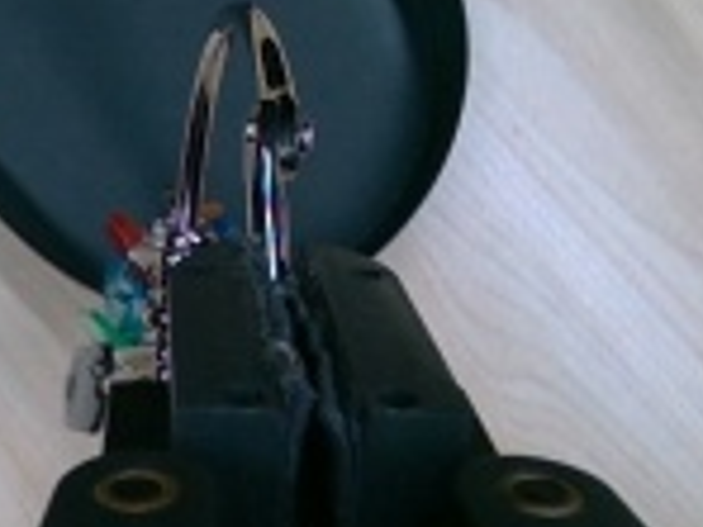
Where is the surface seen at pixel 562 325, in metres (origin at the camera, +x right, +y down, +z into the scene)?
(0.067, 0.021, 0.352)

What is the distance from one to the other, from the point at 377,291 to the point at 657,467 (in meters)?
0.277

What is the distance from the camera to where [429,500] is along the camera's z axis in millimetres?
82

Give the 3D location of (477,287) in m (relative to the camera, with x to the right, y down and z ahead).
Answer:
(0.039, 0.008, 0.345)

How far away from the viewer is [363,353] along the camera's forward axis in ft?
0.296

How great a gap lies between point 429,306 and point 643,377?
76 mm

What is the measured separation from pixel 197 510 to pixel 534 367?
0.288 m

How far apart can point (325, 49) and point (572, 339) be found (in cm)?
12.4

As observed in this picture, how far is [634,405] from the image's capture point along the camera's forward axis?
35.7 centimetres

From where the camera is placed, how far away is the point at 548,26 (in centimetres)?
35.1

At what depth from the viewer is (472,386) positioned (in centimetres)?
34.5

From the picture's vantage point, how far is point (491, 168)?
1.137 feet

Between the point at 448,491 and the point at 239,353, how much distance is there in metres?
0.023

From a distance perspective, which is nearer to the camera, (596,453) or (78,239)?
(78,239)

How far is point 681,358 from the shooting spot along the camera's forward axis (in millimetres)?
361

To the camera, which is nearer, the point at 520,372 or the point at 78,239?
the point at 78,239

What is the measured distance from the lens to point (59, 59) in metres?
0.316

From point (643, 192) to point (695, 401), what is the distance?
0.071 m

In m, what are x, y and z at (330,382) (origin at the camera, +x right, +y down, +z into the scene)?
(-0.002, 0.010, 0.091)

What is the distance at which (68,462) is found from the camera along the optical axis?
1.037 ft
